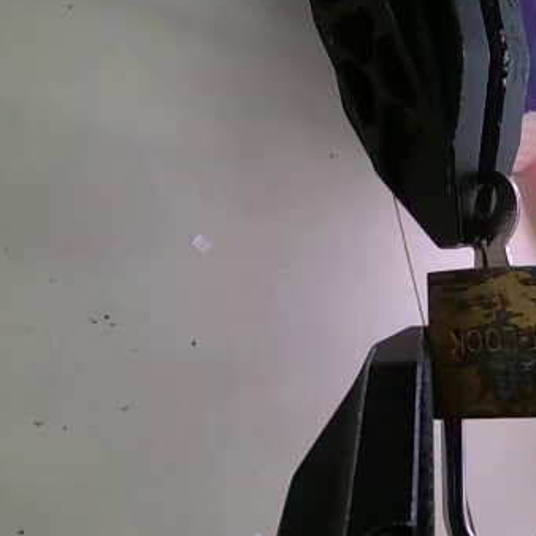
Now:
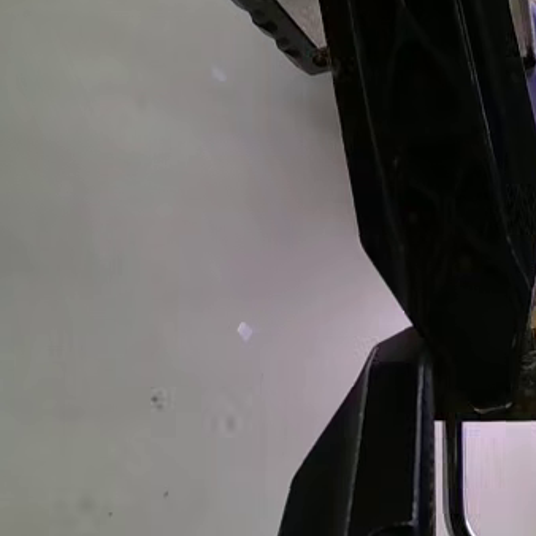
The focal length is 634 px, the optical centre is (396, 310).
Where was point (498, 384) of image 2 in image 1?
moved
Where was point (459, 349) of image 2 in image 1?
moved
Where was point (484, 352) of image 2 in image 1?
moved
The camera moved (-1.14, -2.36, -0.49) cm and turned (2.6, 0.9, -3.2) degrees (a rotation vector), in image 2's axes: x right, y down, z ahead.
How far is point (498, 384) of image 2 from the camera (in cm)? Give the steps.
In image 1: it moved, so can't triangulate
Depth ≈ 9.0 cm
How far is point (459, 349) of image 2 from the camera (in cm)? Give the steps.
In image 1: it moved, so can't triangulate
Depth ≈ 9.3 cm
